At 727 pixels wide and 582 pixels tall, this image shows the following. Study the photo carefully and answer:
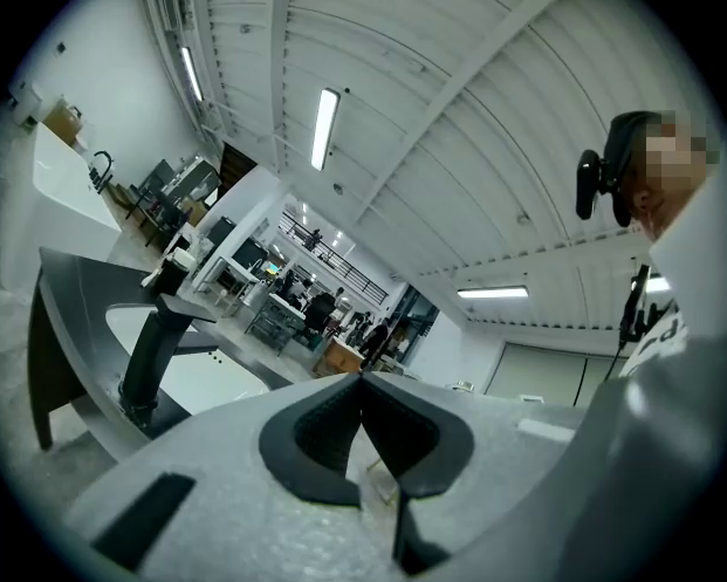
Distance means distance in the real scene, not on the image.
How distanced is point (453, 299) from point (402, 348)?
2.734 meters

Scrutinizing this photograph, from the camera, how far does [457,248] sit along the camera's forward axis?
2508 millimetres

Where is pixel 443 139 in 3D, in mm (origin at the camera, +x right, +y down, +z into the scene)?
(774, -1443, 1292)

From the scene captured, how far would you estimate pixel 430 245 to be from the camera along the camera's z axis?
2.838 m

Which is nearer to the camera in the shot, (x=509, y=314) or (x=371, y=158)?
(x=371, y=158)

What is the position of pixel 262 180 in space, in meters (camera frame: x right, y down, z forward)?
(-2.203, -2.412, 3.155)

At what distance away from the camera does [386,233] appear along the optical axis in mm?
3287

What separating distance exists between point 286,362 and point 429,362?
151.54 inches

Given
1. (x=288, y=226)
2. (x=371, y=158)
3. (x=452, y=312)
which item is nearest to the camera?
(x=371, y=158)

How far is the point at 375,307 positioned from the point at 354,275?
120.4 cm

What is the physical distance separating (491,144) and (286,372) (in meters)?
3.550

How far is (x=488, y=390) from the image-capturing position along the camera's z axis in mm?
3026

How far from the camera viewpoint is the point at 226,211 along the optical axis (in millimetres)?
2885

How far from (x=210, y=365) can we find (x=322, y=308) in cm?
338.7

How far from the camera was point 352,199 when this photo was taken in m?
2.909

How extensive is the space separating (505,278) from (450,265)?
943 millimetres

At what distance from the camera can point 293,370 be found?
8.326 ft

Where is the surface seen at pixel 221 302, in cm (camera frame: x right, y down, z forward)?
(-260.0, 23.3, 272.0)

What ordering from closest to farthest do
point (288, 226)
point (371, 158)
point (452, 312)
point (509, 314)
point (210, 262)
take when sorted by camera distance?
point (371, 158), point (210, 262), point (509, 314), point (452, 312), point (288, 226)

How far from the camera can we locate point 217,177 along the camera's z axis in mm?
2979

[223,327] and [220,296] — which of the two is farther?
[220,296]

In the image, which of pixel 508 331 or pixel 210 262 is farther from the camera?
pixel 508 331

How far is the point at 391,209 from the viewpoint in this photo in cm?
262.0
